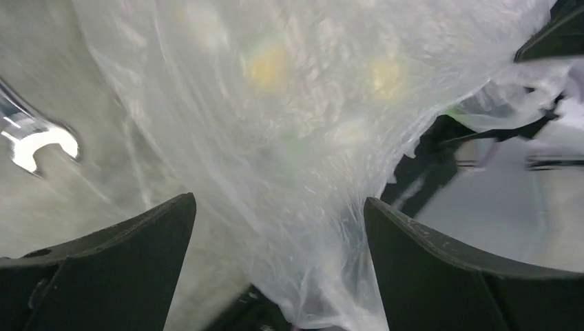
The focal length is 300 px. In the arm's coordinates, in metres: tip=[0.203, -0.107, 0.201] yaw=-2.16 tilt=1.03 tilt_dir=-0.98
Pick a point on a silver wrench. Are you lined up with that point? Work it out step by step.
Silver wrench: pixel (34, 142)
Where the gripper would land, going straight down: (186, 187)
Gap right in the image ≈ -0.126 m
Gap up in the image ≈ 0.039 m
Image right, in the arm's axes = (cos(yaw), sin(yaw)) = (cos(-2.16), sin(-2.16)) = (-0.556, -0.831)
Image up, in the arm's axes = (-sin(yaw), cos(yaw)) = (0.831, -0.556)
Move = gap right × image right + gap up × image up = -0.126 × (-0.556, -0.831) + 0.039 × (0.831, -0.556) = (0.102, 0.083) m
Goal = tip + move = (0.203, -0.107) + (0.102, 0.083) = (0.305, -0.024) m
Distance to move = √(0.102² + 0.083²) = 0.132 m
Lined up (within 0.02 m)? 0.132 ≥ 0.02, so no
